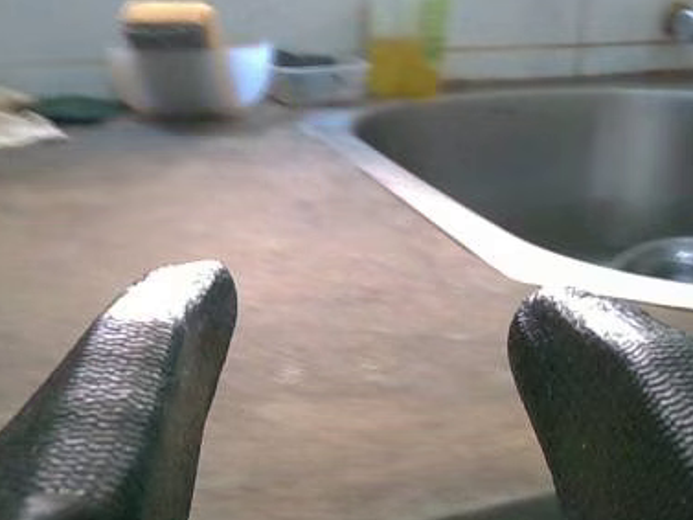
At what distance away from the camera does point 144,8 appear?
544 mm

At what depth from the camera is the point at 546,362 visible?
9.7cm

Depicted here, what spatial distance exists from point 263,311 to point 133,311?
0.188m

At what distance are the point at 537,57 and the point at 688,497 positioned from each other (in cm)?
78.1

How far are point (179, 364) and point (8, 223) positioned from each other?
32.6 cm

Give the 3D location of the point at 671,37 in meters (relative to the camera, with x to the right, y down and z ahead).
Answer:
(0.367, -0.252, 0.835)

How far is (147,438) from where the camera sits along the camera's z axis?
62 millimetres

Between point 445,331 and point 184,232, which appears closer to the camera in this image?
point 445,331

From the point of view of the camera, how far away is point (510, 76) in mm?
783

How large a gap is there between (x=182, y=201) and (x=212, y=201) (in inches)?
0.63

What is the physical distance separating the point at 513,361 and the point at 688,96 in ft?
2.368

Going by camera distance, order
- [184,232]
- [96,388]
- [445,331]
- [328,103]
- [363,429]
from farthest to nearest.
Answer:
[328,103] → [184,232] → [445,331] → [363,429] → [96,388]

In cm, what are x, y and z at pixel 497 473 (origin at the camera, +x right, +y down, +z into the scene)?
(3.6, 5.1, 18.3)

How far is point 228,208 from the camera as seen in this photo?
38.0cm

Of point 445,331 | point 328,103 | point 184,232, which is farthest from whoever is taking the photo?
point 328,103

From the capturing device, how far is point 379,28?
26.28 inches

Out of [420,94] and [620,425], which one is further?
[420,94]

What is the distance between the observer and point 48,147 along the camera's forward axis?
20.05 inches

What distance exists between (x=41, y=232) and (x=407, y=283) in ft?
0.590

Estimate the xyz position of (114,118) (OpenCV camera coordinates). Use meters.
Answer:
(-0.189, -0.116, 0.598)

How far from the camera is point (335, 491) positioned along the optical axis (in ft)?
0.581

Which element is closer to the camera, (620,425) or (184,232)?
(620,425)

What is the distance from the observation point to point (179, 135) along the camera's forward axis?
54.1 centimetres
